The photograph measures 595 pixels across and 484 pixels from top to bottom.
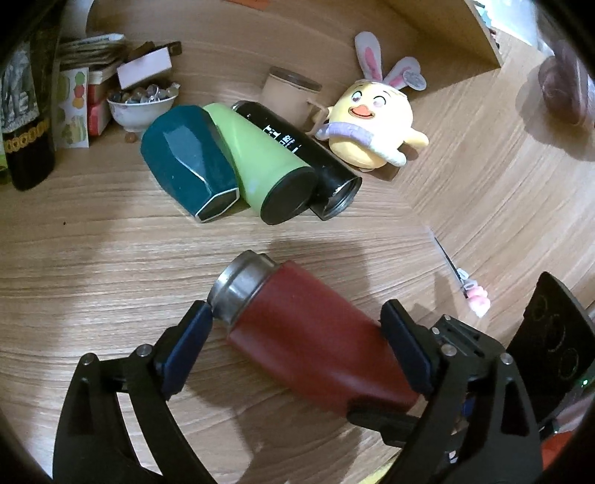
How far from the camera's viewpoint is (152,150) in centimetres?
15.2

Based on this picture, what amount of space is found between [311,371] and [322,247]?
0.15 metres

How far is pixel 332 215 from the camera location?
0.27m

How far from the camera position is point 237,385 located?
4.52 inches

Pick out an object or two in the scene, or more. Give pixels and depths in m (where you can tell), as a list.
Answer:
- wooden table (93, 268)
- beige mug (286, 89): 0.285 m
- plush chick (372, 127): 0.330 m
- red cup (316, 335): 0.098 m
- black tumbler (305, 156)
- teal cup (190, 168): 0.152 m

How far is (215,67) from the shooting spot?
10.87 inches

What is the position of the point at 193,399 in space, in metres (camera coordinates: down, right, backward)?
(0.090, -0.059, -0.098)

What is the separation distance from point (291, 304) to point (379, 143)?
0.32m

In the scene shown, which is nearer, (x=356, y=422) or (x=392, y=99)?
(x=356, y=422)

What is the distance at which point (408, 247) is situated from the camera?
0.998ft

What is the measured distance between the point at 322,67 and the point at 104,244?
44.3 cm

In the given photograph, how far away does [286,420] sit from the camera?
0.11 metres

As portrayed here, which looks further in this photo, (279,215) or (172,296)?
(279,215)

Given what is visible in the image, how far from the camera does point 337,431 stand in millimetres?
112

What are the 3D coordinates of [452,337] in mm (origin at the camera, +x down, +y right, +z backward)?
(74, 119, -136)

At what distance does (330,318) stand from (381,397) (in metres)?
0.05

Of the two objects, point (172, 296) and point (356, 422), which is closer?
point (356, 422)

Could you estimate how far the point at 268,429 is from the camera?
4.00 inches
